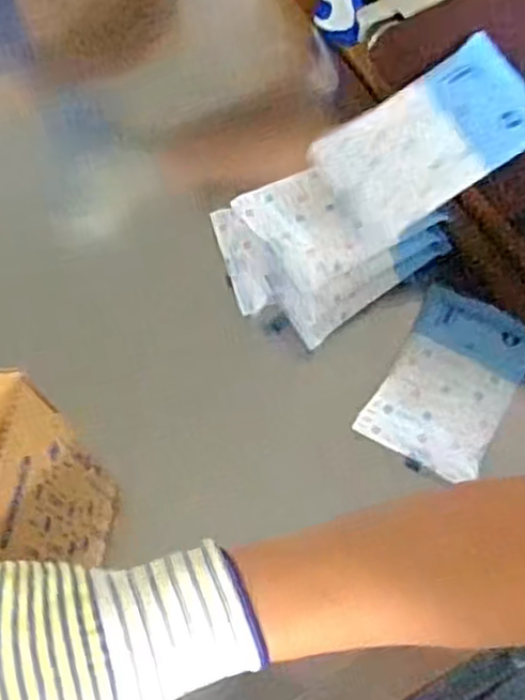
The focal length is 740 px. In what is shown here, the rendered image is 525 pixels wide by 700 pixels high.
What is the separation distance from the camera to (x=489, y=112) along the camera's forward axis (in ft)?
1.661

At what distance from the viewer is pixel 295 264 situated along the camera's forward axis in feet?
1.641

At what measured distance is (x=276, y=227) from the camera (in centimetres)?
51.2

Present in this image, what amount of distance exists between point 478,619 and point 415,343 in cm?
23.8

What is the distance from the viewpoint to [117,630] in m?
0.293

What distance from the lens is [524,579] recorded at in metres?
0.330

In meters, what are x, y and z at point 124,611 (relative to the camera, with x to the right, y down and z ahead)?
(-0.058, 0.110, 0.298)

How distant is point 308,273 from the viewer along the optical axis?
0.498 m

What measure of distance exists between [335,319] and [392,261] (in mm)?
58

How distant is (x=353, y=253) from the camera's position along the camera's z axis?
19.93 inches

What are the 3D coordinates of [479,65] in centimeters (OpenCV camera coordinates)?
(13.9, -18.1, 51.8)

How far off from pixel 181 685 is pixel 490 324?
0.347 metres

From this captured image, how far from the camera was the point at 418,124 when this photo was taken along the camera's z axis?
1.685ft

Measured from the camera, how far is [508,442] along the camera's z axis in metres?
0.619

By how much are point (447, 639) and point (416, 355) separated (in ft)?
0.771

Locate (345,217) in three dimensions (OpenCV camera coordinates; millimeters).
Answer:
(53, -84, 513)
